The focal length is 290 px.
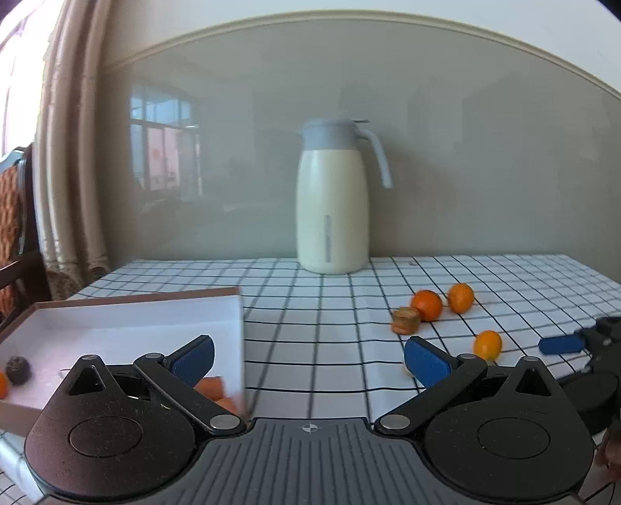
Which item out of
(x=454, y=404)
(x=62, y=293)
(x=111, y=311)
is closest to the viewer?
(x=454, y=404)

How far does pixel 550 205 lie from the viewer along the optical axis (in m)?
0.542

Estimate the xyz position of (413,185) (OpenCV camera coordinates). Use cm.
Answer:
(22.0, -17.5, 56.8)

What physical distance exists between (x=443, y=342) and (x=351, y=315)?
124 mm

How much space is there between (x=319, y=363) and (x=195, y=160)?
0.526 m

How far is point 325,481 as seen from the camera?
0.043 metres

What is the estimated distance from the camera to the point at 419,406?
0.066m

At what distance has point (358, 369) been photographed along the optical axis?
267 millimetres

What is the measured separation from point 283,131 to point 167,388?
0.580 metres

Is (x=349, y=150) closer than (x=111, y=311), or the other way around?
(x=111, y=311)

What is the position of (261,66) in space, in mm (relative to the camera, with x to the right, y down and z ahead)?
(-104, -437, 513)

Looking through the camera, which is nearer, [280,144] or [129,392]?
[129,392]

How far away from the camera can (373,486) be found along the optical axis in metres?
0.042

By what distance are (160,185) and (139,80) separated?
0.991ft

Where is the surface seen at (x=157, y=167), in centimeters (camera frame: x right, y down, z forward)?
(-36.1, -23.9, 59.4)

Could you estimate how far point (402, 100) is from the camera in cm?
51.5

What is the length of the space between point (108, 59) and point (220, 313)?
0.811 metres

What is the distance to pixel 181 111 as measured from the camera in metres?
0.553

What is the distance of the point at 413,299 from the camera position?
1.134ft

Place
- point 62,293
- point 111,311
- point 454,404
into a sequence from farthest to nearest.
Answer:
point 62,293, point 111,311, point 454,404

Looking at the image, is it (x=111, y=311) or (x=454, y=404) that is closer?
(x=454, y=404)

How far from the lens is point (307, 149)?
47.3 cm

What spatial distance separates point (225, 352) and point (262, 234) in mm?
373
